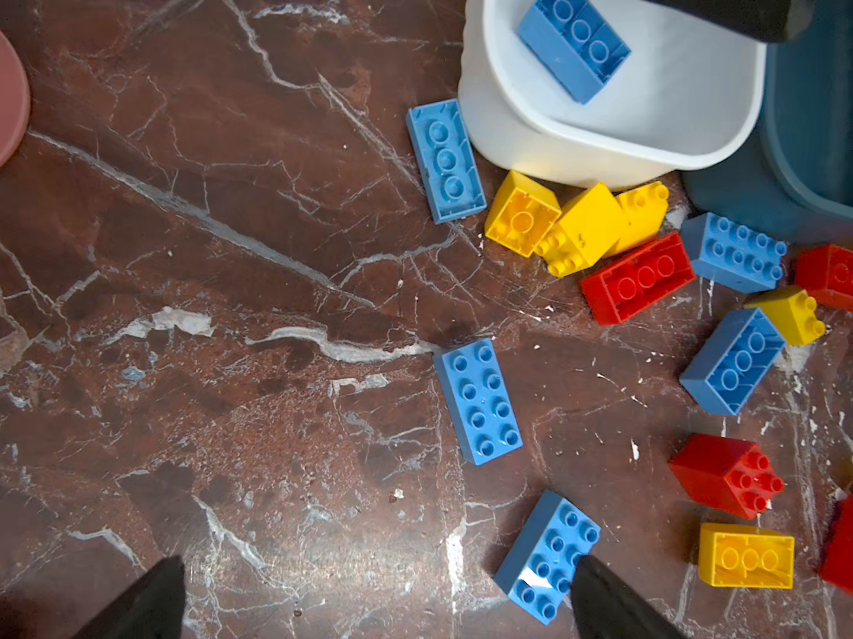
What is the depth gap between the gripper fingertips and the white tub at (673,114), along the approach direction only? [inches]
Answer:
9 in
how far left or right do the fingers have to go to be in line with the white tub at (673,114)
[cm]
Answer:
Right: 19 cm
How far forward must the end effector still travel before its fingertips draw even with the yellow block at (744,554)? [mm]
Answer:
117 mm
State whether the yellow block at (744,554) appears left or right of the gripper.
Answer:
Right
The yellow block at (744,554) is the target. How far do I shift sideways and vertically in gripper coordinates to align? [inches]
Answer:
Right: 10 in, down: 6 in
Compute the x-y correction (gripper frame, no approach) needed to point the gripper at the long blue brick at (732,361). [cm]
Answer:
Right: 24 cm, down: 4 cm
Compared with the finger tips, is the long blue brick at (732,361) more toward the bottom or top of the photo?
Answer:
Top
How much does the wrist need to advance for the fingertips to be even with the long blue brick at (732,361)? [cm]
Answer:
17 cm
